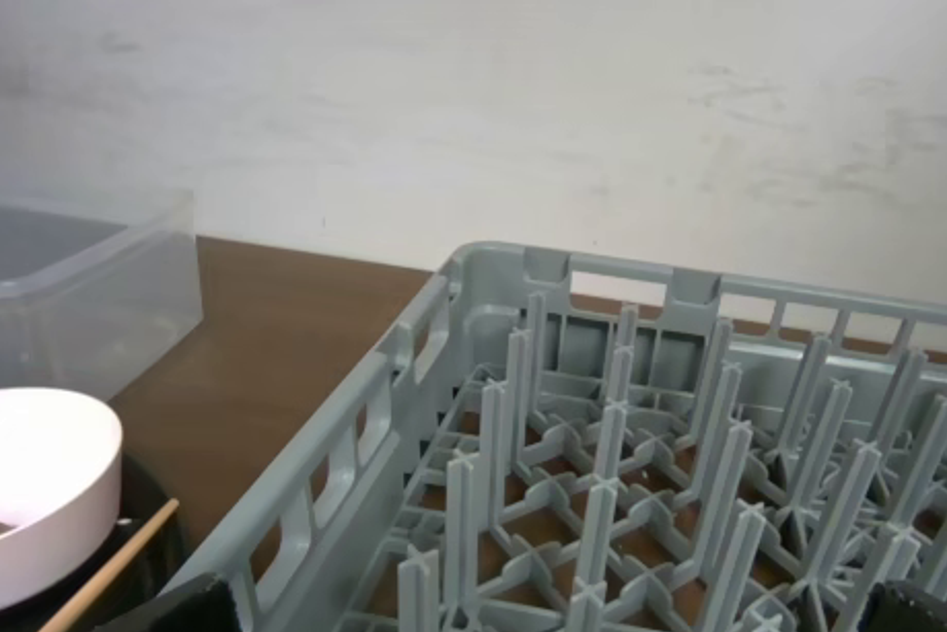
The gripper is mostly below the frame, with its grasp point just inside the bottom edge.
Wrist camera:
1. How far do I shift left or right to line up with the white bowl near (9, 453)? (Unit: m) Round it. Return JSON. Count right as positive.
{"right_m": -0.27}
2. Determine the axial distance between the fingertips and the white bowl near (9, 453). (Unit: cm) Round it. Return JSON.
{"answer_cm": 20}
